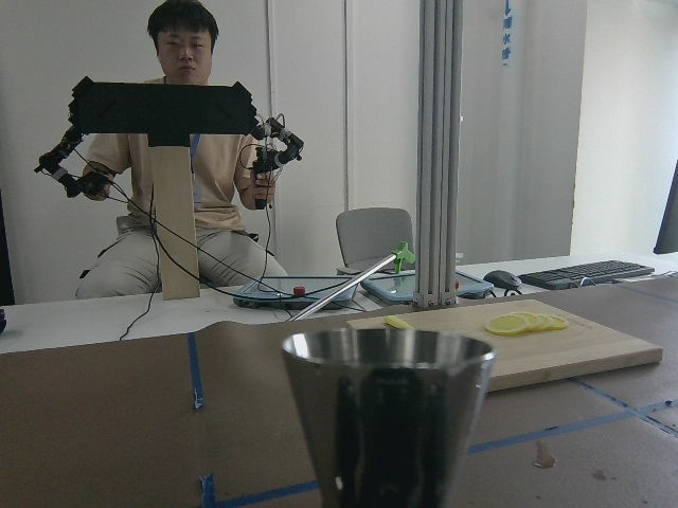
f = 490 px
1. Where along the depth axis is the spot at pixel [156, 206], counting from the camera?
From the viewpoint of this photo, the spot at pixel [156, 206] is 49.0 inches away.
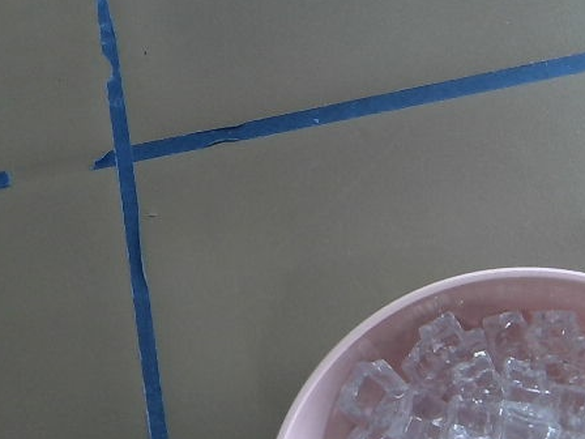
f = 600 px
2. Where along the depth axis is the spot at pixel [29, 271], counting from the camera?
From the viewpoint of this photo, the spot at pixel [29, 271] is 14.3 inches away.
